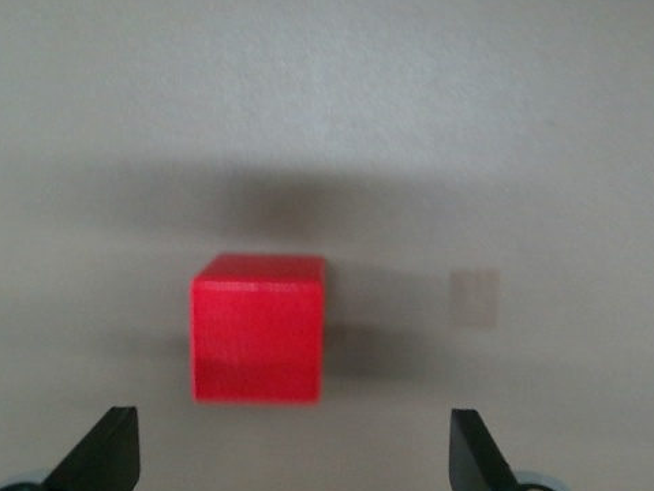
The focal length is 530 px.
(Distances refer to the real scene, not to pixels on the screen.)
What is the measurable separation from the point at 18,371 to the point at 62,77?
0.143 metres

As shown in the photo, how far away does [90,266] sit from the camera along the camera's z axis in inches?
9.84

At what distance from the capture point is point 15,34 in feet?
0.750

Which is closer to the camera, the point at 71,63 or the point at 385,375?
the point at 71,63

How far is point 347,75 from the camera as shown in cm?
23.3

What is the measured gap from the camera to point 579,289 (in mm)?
253

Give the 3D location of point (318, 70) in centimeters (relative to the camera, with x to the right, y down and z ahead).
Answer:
(-0.4, -7.8, 23.3)

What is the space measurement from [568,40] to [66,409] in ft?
0.968

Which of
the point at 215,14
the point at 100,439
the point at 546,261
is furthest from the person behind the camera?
the point at 546,261

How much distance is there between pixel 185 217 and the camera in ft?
0.806

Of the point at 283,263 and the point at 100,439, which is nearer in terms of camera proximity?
the point at 100,439

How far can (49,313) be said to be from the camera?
254 millimetres

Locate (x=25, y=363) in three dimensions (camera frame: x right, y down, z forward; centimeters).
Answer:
(-14.7, 5.7, 25.9)

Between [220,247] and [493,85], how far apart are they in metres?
0.145

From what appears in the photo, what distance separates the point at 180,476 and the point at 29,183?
0.530 ft

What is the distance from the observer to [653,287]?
9.93 inches

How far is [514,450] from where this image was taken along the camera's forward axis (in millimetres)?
270

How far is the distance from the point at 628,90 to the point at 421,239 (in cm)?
11.5

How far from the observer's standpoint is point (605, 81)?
0.233m

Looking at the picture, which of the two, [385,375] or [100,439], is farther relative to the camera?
[385,375]

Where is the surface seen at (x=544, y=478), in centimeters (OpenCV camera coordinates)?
(11.1, 11.9, 27.4)

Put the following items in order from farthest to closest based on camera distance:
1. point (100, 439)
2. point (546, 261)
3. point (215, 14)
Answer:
1. point (546, 261)
2. point (215, 14)
3. point (100, 439)

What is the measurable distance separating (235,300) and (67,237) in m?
0.099
